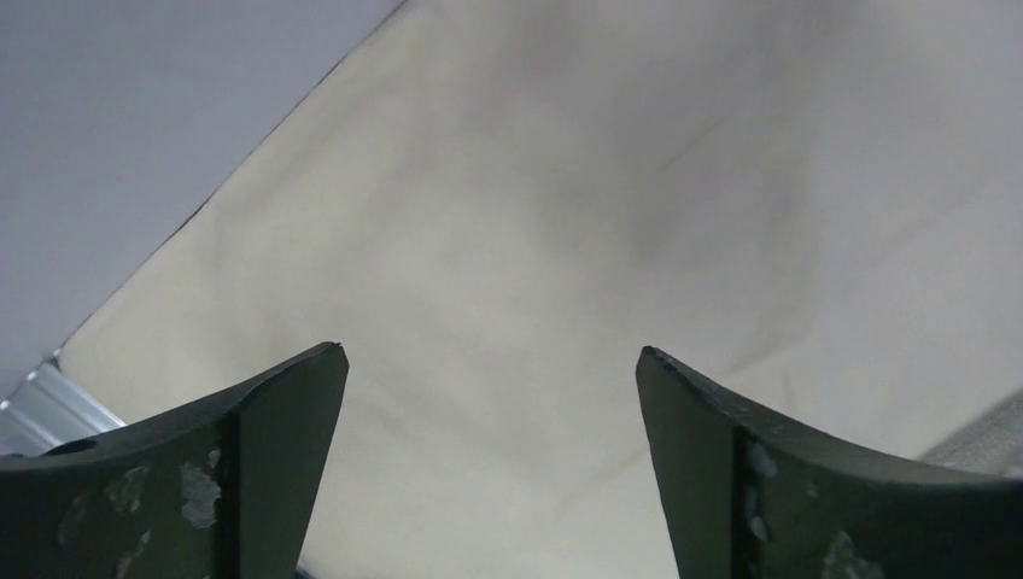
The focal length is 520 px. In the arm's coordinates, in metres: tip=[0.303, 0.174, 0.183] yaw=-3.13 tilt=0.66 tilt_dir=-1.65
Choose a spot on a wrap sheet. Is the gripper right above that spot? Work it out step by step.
Wrap sheet: at (577, 180)
Spot straight below the gripper: (482, 258)
Error right in the picture ~ 0.056 m
Error up in the picture ~ 0.046 m
Picture right, in the arm's axes = (cos(yaw), sin(yaw)) = (cos(-3.13), sin(-3.13)) = (-1.000, -0.012)
Picture up, in the arm's axes = (-sin(yaw), cos(yaw)) = (0.012, -1.000)
Move = error right * picture right + error up * picture up = 0.056 * (-1.000, -0.012) + 0.046 * (0.012, -1.000) = (-0.055, -0.047) m
Goal = tip + move = (0.303, 0.174) + (-0.055, -0.047) = (0.248, 0.127) m
Distance to move = sqrt((-0.055)**2 + (-0.047)**2) = 0.072 m
Lined up (within 0.02 m)? 0.072 >= 0.02, so no
